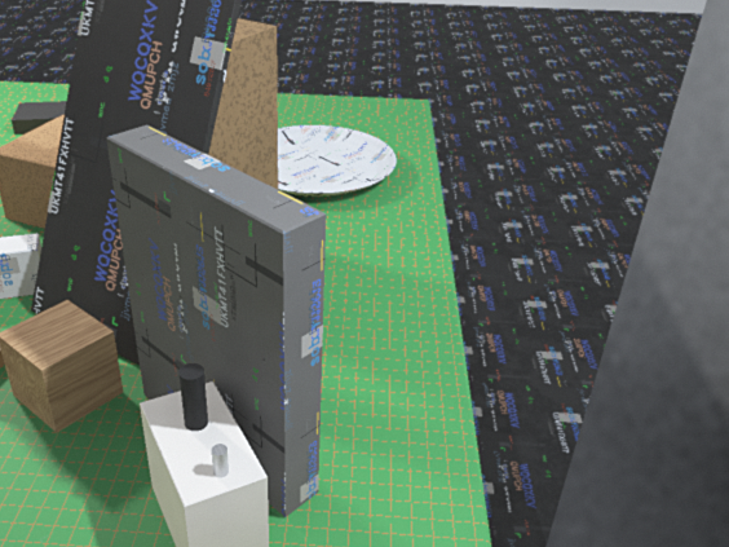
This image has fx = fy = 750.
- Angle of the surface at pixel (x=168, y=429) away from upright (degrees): 90
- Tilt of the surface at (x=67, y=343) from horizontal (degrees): 0
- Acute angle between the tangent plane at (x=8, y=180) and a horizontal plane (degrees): 90
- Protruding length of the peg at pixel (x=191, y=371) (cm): 3
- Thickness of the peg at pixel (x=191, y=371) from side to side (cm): 1
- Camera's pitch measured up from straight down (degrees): 57
